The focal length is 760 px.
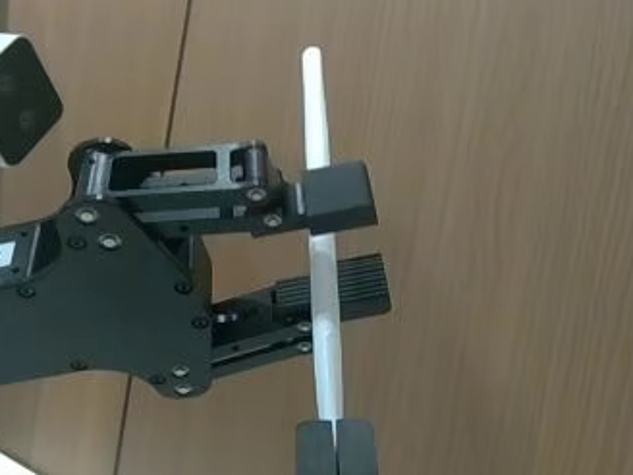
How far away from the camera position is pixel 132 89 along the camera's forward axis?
73.6cm

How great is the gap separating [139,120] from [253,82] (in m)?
0.143

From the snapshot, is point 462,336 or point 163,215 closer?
point 163,215

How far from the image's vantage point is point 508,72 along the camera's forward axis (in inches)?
20.03

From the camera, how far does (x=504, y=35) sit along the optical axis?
51.2 cm

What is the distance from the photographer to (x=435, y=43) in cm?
54.3

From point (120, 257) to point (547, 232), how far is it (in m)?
0.350

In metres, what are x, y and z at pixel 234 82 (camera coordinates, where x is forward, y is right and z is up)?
(0.657, -0.071, 0.134)

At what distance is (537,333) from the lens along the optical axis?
48.2cm

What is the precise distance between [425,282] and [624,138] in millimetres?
158

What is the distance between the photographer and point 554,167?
485 millimetres

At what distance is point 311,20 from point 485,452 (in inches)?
13.91

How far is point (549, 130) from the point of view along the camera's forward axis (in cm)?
48.9

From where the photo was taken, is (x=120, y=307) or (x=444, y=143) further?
(x=444, y=143)

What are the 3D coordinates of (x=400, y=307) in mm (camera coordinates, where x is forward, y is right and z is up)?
(542, 59, -50)

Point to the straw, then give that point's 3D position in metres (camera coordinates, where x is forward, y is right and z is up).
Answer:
(325,242), at (0.215, 0.002, -0.001)

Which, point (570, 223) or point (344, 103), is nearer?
point (570, 223)

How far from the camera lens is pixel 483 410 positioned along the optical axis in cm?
49.9
